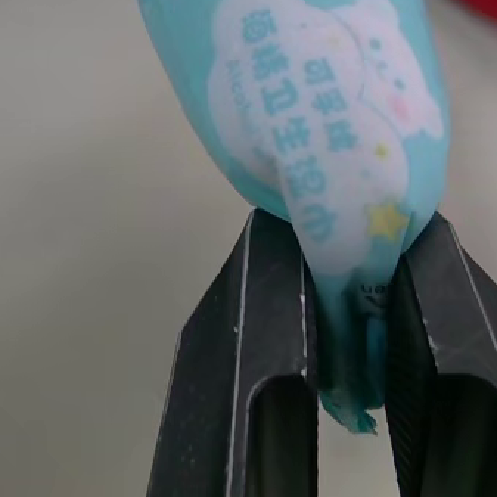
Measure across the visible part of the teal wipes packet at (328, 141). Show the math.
True span ≈ 2.8 cm
Endpoints: (231, 184), (442, 92)
Apparent span = √((442 − 231)² + (184 − 92)²) = 230 px
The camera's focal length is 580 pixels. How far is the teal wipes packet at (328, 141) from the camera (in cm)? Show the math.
Distance from the camera = focal length × true span ÷ apparent span = 580 × 2.8 ÷ 230 = 7.1 cm
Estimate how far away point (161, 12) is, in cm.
7.2
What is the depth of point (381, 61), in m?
0.07
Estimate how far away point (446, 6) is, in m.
0.15
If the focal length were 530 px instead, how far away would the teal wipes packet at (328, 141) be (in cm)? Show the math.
Distance from the camera = focal length × true span ÷ apparent span = 530 × 2.8 ÷ 230 = 6.5 cm
